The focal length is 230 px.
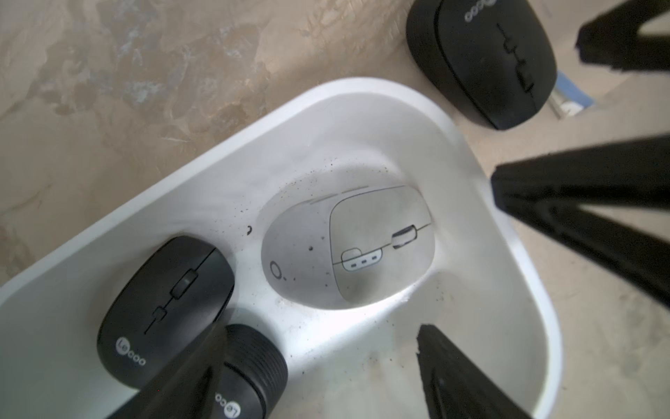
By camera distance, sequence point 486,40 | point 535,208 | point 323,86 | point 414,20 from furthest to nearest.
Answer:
point 414,20 → point 486,40 → point 323,86 → point 535,208

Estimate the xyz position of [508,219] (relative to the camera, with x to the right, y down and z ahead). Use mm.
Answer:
(77, 6, 98)

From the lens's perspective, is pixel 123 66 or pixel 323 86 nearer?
pixel 323 86

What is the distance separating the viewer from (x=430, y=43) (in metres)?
0.140

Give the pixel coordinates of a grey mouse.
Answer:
[348,250]

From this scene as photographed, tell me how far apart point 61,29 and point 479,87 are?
10.51 inches

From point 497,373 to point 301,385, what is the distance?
0.118m

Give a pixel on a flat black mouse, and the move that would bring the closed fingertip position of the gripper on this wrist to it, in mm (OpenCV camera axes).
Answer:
(166,308), offset (-91, 6, 40)

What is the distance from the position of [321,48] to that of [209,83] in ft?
0.251

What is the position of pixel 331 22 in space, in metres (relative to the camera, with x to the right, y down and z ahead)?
(0.004, -0.109, 0.151)

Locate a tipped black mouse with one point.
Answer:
(254,370)

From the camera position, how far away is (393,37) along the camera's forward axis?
15.1cm

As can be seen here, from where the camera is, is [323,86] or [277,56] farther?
[277,56]

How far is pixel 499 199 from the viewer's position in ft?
0.277

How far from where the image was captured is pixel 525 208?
76mm

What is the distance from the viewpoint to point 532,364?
106mm

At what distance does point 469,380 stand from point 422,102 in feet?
0.289

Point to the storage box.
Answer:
(362, 85)

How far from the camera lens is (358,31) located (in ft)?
0.496

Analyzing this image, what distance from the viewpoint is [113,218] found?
0.101 m

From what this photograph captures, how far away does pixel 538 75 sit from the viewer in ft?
0.405
